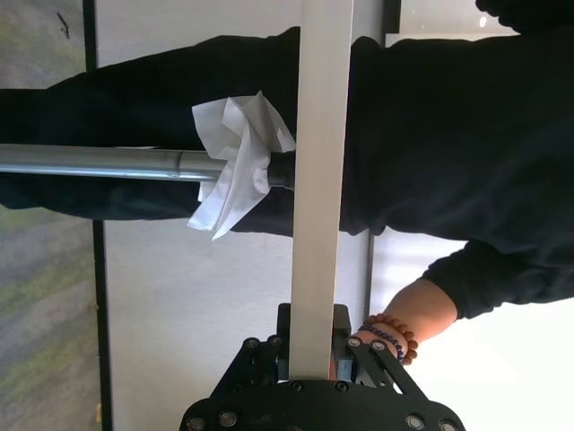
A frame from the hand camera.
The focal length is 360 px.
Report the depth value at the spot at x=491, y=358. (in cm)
116.9 centimetres.
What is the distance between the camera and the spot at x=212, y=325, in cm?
127.5 centimetres.
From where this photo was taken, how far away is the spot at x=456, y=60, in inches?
19.0 inches.
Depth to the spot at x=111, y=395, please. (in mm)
1354 millimetres.
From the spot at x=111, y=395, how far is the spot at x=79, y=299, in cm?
43.8 centimetres.
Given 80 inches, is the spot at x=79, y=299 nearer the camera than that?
Yes.
